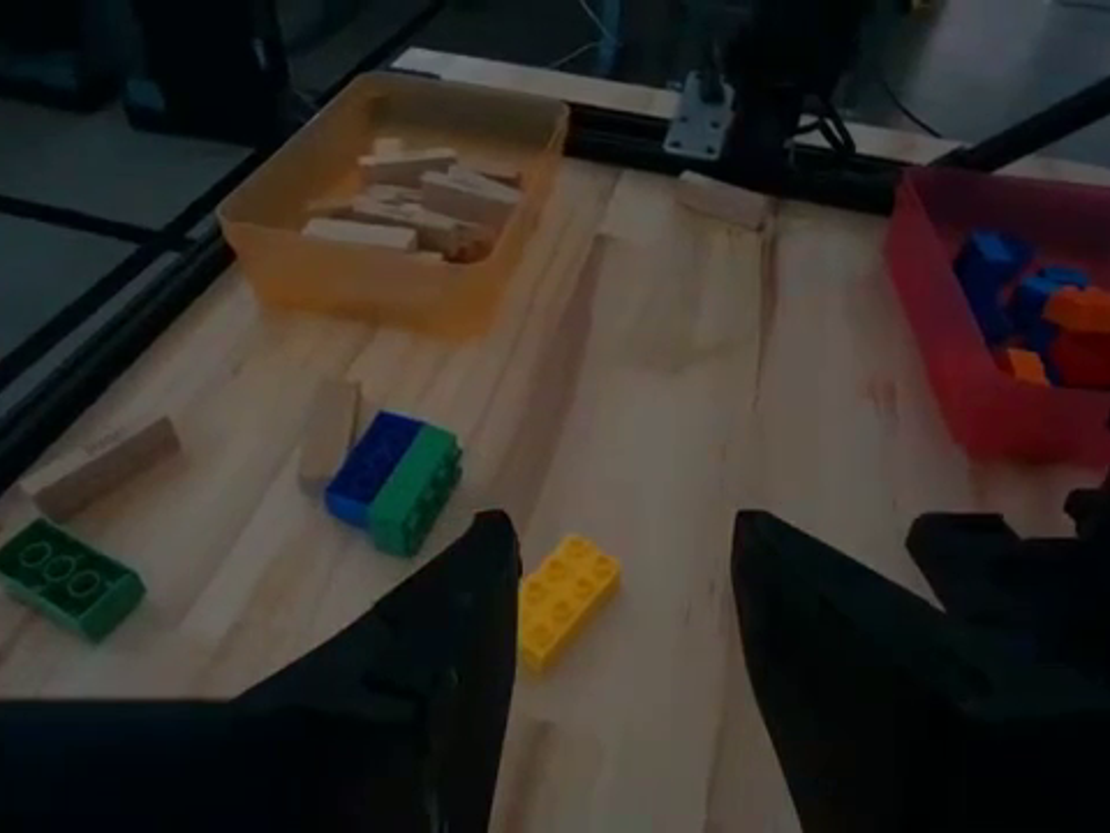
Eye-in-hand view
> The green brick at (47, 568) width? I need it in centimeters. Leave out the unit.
3.4
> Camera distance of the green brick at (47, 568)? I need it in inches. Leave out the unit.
13.5
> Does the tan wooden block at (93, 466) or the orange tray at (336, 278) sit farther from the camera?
orange tray
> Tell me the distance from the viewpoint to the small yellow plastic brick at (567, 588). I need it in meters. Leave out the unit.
0.360
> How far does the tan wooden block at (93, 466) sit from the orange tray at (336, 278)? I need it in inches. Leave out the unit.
7.2
